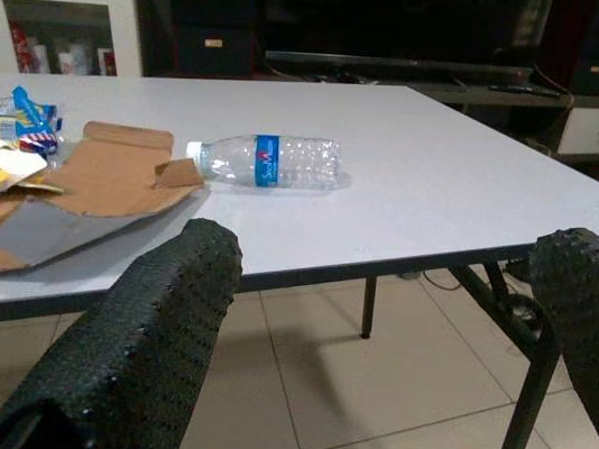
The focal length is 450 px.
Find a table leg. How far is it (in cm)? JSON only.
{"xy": [369, 300], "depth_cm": 123.5}
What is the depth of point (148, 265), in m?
0.075
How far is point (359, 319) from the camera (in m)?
1.352
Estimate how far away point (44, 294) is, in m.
0.292
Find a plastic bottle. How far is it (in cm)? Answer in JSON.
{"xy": [247, 159], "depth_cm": 45.8}
